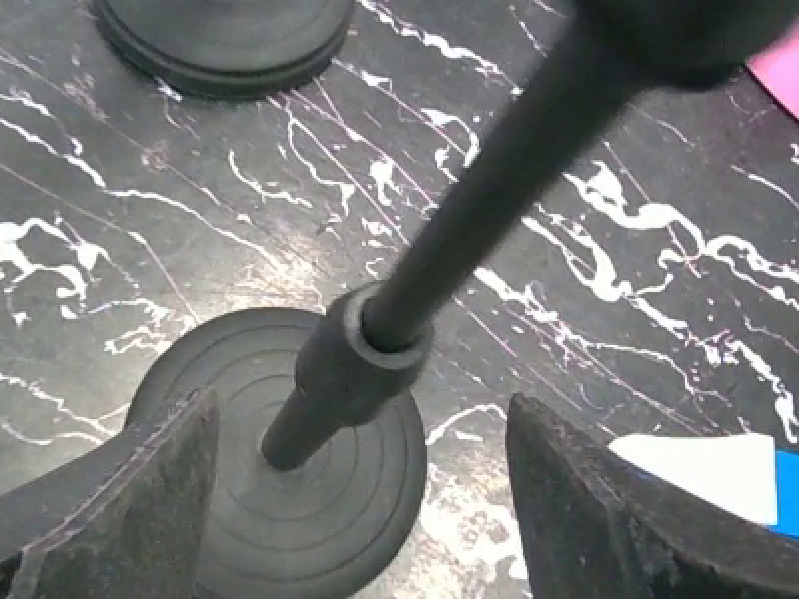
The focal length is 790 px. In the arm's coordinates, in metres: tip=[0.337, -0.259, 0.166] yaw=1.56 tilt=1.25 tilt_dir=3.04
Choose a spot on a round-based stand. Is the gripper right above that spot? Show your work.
Round-based stand: pixel (302, 538)
Where the gripper would land: (266, 507)
Error right in the image ≈ 0.014 m
Error up in the image ≈ -0.010 m
Image right, in the arm's axes = (cos(yaw), sin(yaw)) = (cos(1.56), sin(1.56)) = (0.011, 1.000)
Image up, in the arm's axes = (-sin(yaw), cos(yaw)) = (-1.000, 0.011)
Move = error right × image right + error up × image up = 0.014 × (0.011, 1.000) + (-0.010) × (-1.000, 0.011) = (0.010, 0.014) m
New position = tip + move = (0.337, -0.259) + (0.010, 0.014) = (0.347, -0.245) m
Length of the move = √(0.010² + 0.014²) = 0.017 m
Lined up (within 0.02 m)? 0.017 < 0.02, so yes
